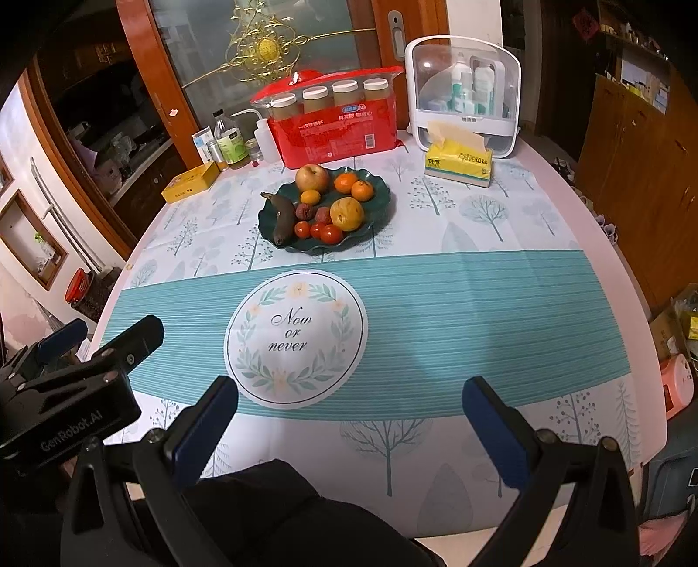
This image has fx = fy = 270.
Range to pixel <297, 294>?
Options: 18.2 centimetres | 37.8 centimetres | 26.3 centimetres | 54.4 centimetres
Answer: 37.8 centimetres
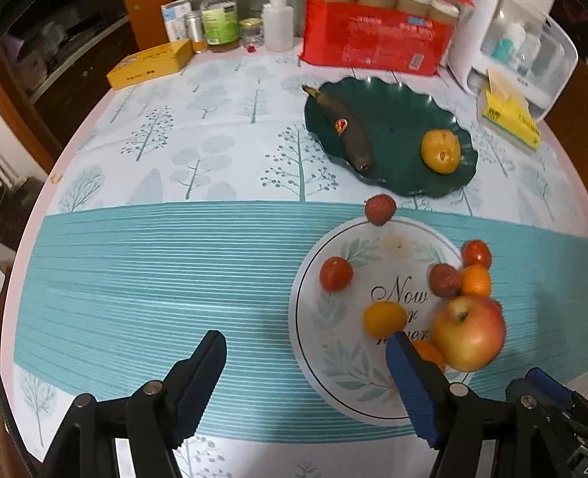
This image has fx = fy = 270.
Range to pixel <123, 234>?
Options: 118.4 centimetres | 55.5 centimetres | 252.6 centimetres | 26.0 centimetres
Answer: 26.0 centimetres
